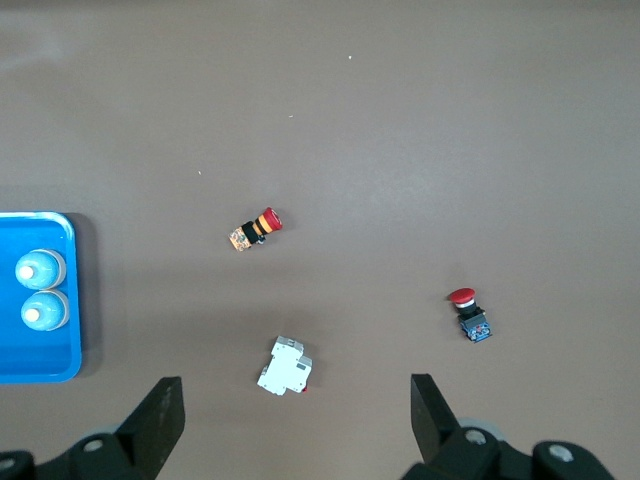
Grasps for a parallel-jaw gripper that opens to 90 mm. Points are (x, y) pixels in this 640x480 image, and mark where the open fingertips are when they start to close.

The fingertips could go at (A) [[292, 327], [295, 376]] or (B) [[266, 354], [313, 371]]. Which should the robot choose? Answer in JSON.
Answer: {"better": "B", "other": "finger_hits_object"}

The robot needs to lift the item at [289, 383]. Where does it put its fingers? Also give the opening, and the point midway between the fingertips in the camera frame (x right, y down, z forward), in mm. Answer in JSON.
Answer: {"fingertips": [[261, 358], [315, 371]], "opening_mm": 87, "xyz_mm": [-54, 196, 612]}

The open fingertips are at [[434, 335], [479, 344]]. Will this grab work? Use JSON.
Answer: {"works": false, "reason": "slips"}

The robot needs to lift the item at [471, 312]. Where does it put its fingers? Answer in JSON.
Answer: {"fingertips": [[451, 320], [485, 306]]}

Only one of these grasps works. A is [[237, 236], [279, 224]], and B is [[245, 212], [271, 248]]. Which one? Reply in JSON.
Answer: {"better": "B", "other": "too_narrow"}

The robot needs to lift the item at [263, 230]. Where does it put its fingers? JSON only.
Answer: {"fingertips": [[247, 215], [268, 246]]}

